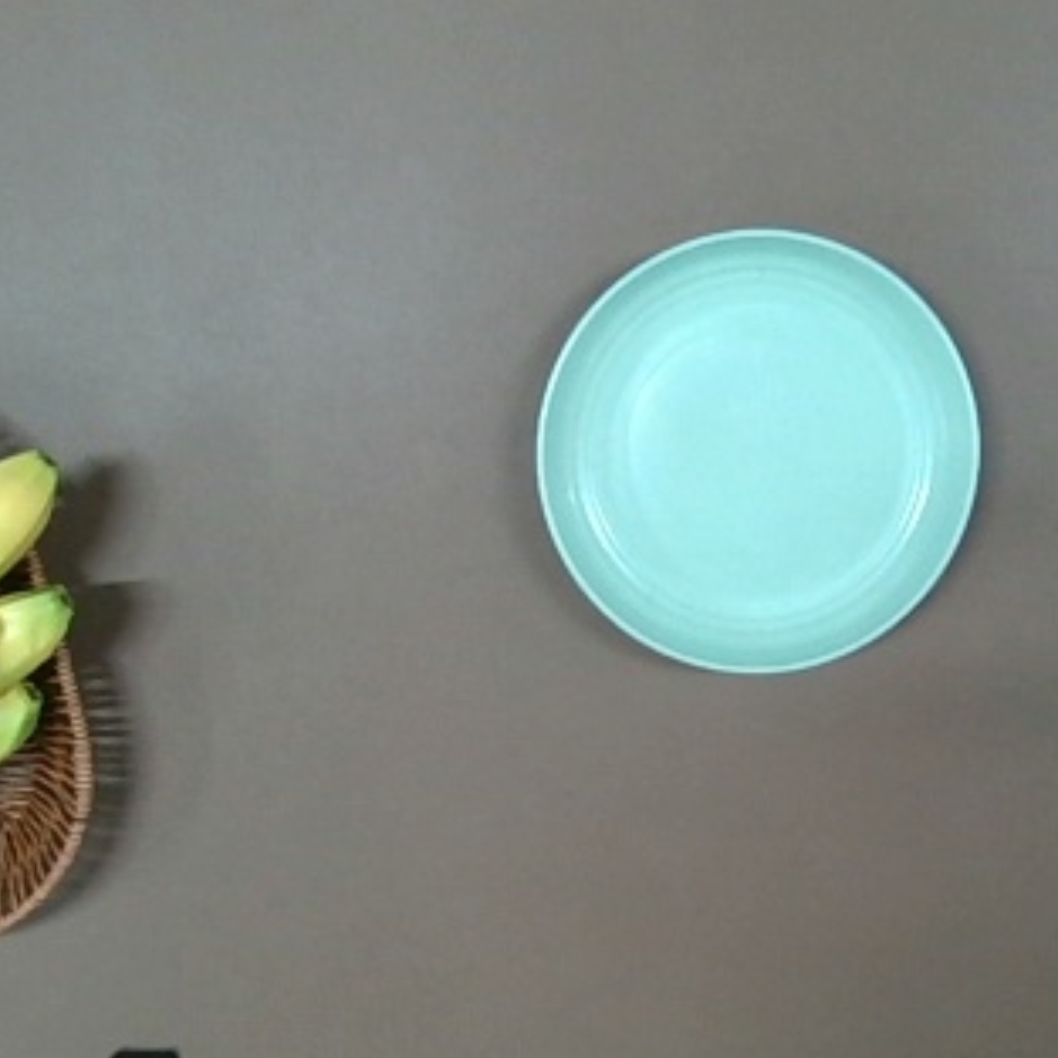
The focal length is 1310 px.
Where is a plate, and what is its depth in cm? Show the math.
Pixel: (758, 424)
Edges: (539, 451), (978, 451)
Size in the image = 978 - 539 = 439 px
True size ≈ 19.9 cm
Depth = focal length * true size / size in the image = 1310 * 19.9 / 439 = 59.4 cm
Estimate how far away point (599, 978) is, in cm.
67.1
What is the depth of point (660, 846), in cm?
65.6
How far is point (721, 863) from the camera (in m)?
0.656
